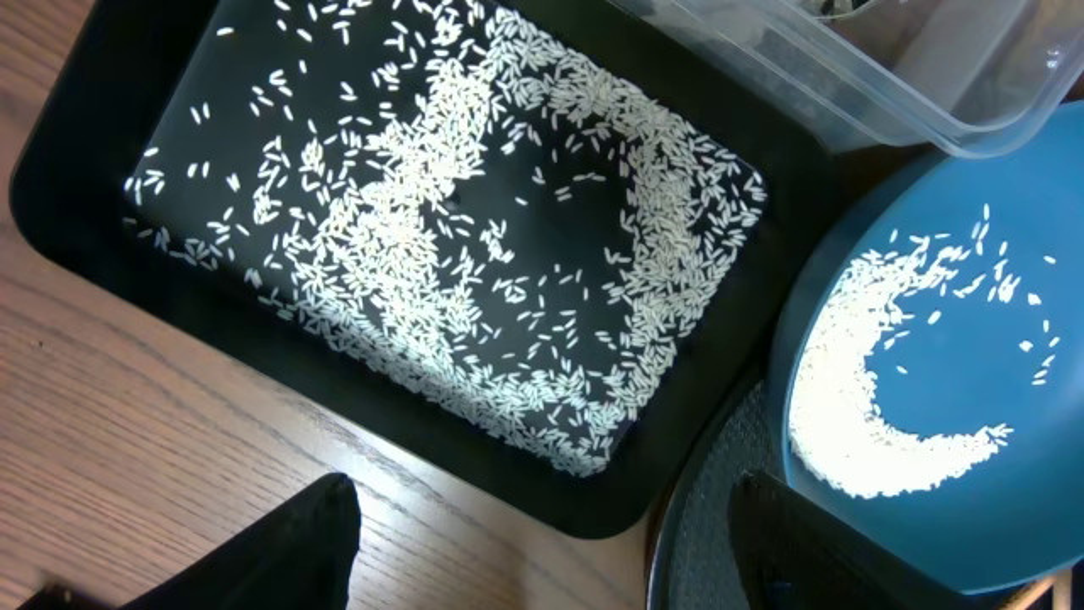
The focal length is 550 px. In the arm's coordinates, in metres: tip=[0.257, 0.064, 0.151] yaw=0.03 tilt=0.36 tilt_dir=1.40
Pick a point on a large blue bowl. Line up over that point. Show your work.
Large blue bowl: at (988, 531)
Where the gripper would land: (520, 342)
Offset right in the image ≈ 0.230 m
Offset up in the image ≈ -0.093 m
Image right, in the arm's axes = (cos(yaw), sin(yaw)) = (cos(0.03), sin(0.03)) = (1.000, 0.030)
Image up, in the arm's axes = (-sin(yaw), cos(yaw)) = (-0.030, 1.000)
Move = offset right × image right + offset up × image up = 0.230 × (1.000, 0.030) + (-0.093) × (-0.030, 1.000) = (0.233, -0.086) m
Target = tip + move = (0.257, 0.064) + (0.233, -0.086) = (0.490, -0.022) m
Distance to move = √(0.233² + (-0.086)²) = 0.248 m
Already lined up (within 0.02 m)? 0.248 ≥ 0.02, so no
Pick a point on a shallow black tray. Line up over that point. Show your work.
Shallow black tray: at (141, 34)
Where the gripper would land: (520, 342)
Offset right in the image ≈ -0.147 m
Offset up in the image ≈ 0.125 m
Image right, in the arm's axes = (cos(yaw), sin(yaw)) = (cos(0.03), sin(0.03)) = (1.000, 0.030)
Image up, in the arm's axes = (-sin(yaw), cos(yaw)) = (-0.030, 1.000)
Move = offset right × image right + offset up × image up = -0.147 × (1.000, 0.030) + 0.125 × (-0.030, 1.000) = (-0.151, 0.121) m
Target = tip + move = (0.257, 0.064) + (-0.151, 0.121) = (0.106, 0.185) m
Distance to move = √((-0.151)² + 0.121²) = 0.193 m
Already lined up (within 0.02 m)? 0.193 ≥ 0.02, so no
